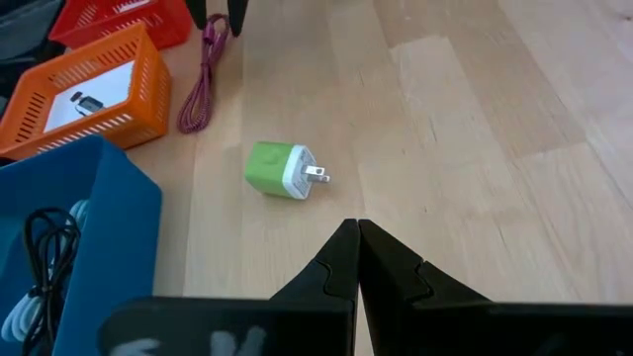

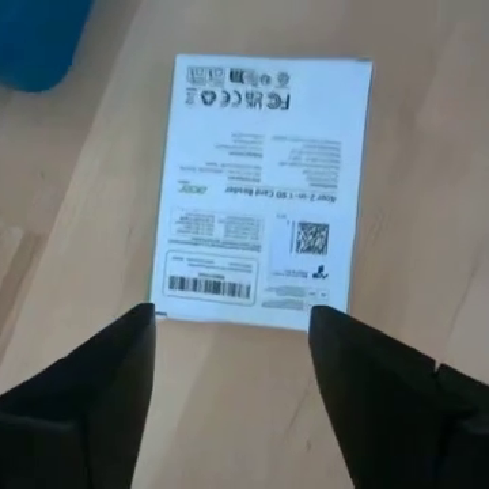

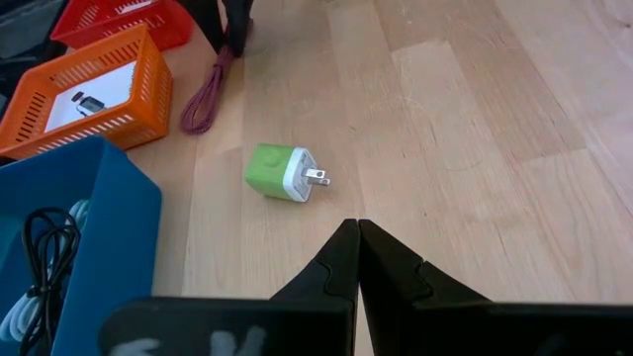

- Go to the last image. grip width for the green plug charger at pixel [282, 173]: 3.7 centimeters
